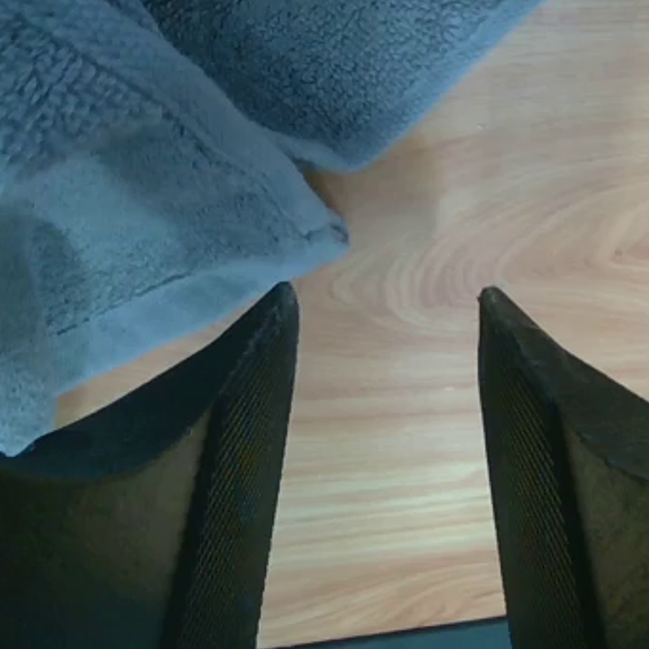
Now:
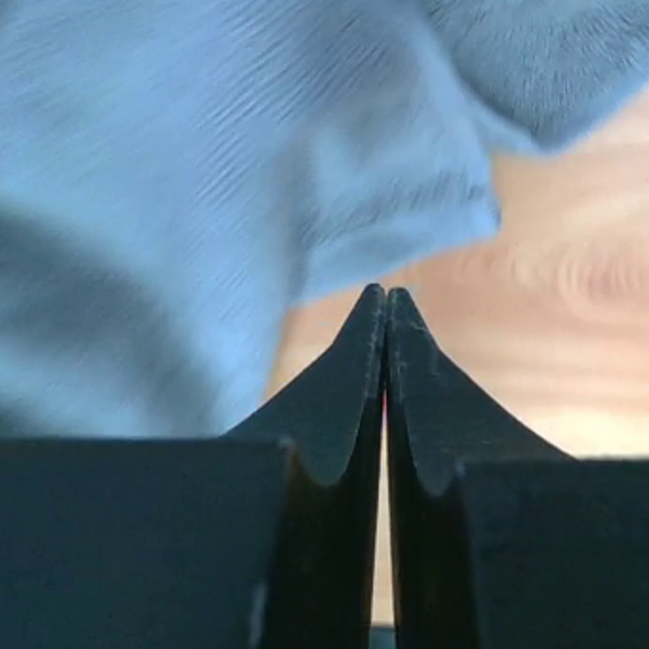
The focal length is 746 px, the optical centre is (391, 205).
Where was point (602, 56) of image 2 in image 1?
[411, 34]
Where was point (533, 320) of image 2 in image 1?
[363, 341]
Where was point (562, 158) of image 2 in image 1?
[375, 160]
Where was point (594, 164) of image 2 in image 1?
[416, 163]
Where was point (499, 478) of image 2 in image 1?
on the gripper
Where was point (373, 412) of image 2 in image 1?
on the gripper
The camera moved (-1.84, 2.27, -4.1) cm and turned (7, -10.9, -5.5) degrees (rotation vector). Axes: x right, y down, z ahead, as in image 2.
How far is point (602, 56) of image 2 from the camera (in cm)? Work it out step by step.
Match in image 1: (411, 34)
Lens distortion: small
With the camera's turn undone = (411, 34) rotated by (-7, 10.9, 5.5) degrees = (566, 134)
Parallax in y = 134 - 56 = 78 px
Pixels from centre = 134 - 205 = -71 px
Depth = (focal length × move down - pixels from centre × move ahead) / parallax = (746 × 2.27 - (-71) × (-4.1)) / 78 = (1693.42 - 291.1) / 78 = 1402.32 / 78 = 18.0 cm
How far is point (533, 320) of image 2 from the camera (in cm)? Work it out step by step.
Match in image 1: (363, 341)
Lens distortion: small
With the camera's turn undone = (363, 341) rotated by (-7, 10.9, 5.5) degrees = (489, 443)
Parallax in y = 443 - 320 = 123 px
Pixels from centre = 443 - 205 = 238 px
Depth = (focal length × move down - pixels from centre × move ahead) / parallax = (746 × 2.27 - 238 × (-4.1)) / 123 = (1693.42 - (-975.8)) / 123 = 2669.22 / 123 = 21.7 cm
